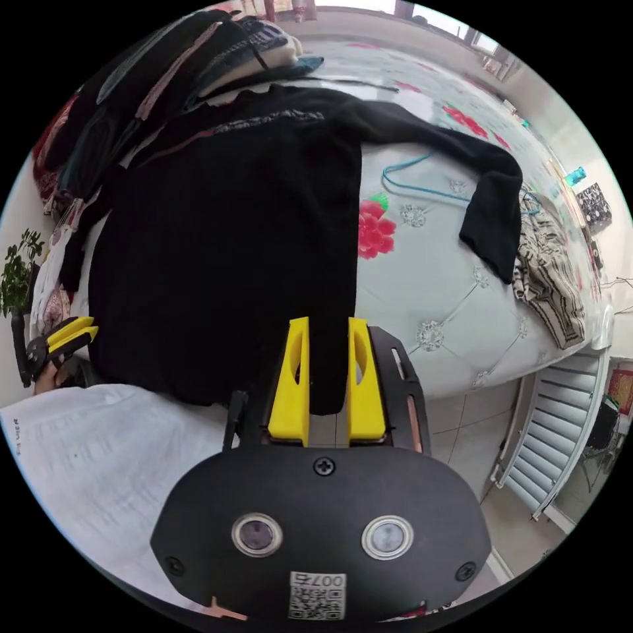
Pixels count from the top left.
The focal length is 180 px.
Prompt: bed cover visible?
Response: yes

